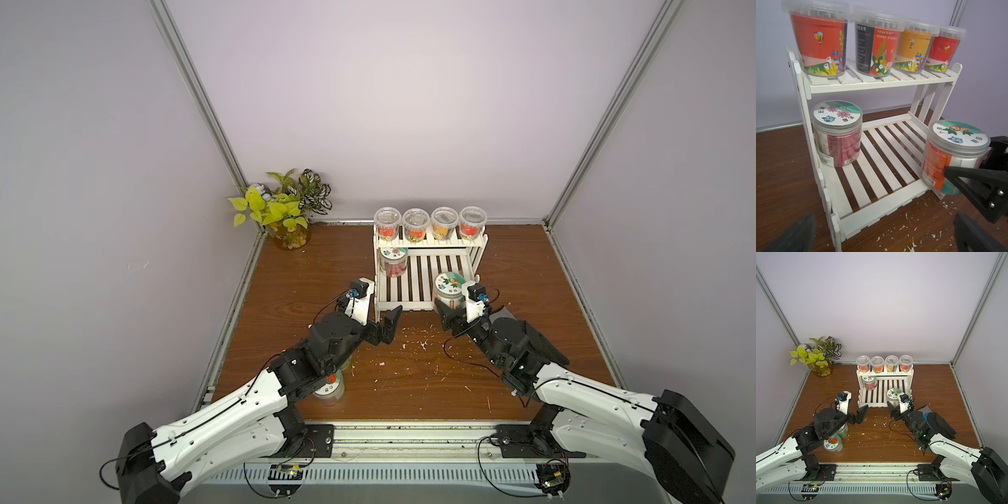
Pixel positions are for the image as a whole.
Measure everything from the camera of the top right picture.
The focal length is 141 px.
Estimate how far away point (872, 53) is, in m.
0.18
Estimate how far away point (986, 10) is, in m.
0.56
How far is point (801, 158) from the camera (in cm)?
42.4
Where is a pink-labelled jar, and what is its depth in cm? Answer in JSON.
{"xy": [837, 135], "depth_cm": 22.0}
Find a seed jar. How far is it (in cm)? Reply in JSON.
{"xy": [955, 152], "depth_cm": 19.2}
